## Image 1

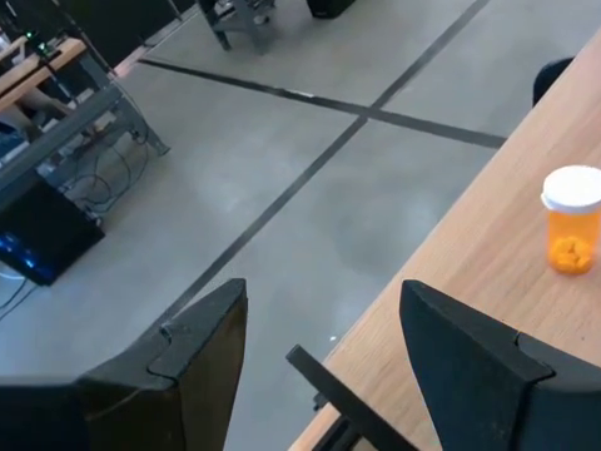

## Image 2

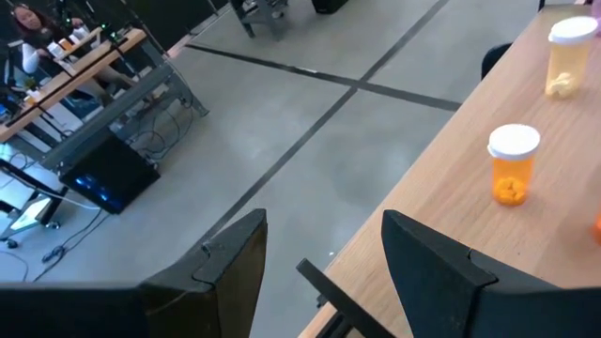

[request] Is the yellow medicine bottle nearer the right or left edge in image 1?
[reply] Right
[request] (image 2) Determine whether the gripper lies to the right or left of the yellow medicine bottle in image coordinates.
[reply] Left
